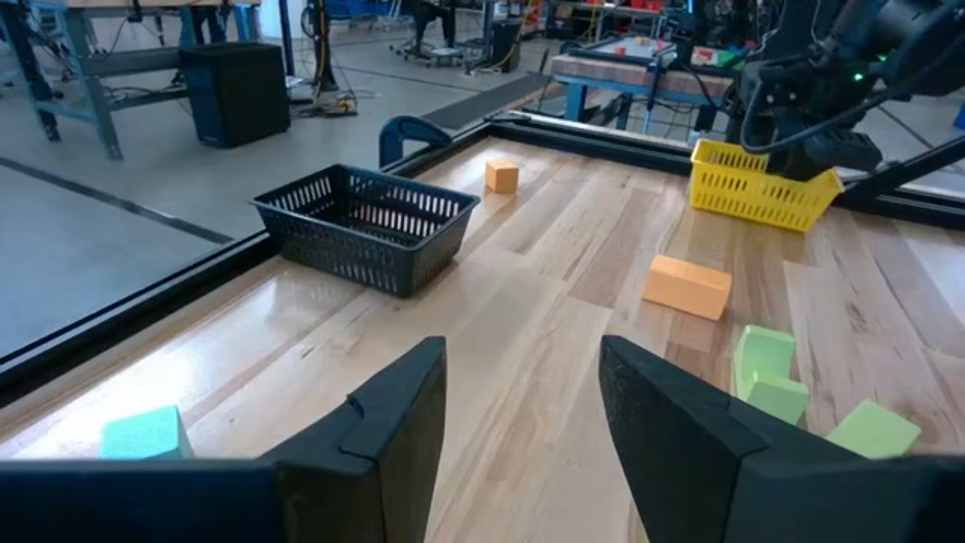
For a straight-on approach to the small yellow-green cuboid block at x=769, y=391, what lateral and vertical repositioning does the gripper need first?
(a) left: 6.0 inches, down: 4.0 inches
(b) right: 6.0 inches, down: 4.0 inches
(c) left: 6.0 inches, up: 4.0 inches
(d) right: 6.0 inches, up: 4.0 inches
b
What is the two-direction offset between the gripper axis and the teal block at x=145, y=436?
(a) left: 6.4 inches, down: 3.4 inches
(b) left: 6.4 inches, up: 3.4 inches
(c) right: 6.4 inches, down: 3.4 inches
(d) right: 6.4 inches, up: 3.4 inches
a
Please state the horizontal and vertical adjustment that aligns the gripper's axis with the green block at x=876, y=435.
(a) right: 8.2 inches, up: 4.8 inches
(b) right: 8.2 inches, down: 4.8 inches
(c) left: 8.2 inches, down: 4.8 inches
(d) left: 8.2 inches, up: 4.8 inches
b
Is the orange block at x=688, y=287 on the left or right of the gripper as seen in the photo?
(a) left
(b) right
b
How far should I advance the hand so its fingertips are level with the green block at x=876, y=435?
(a) 5.1 inches
(b) 2.8 inches
a
Robot self-check: advance 4.6 inches in gripper direction; still short of the teal block at x=145, y=436?
(a) No
(b) Yes
a
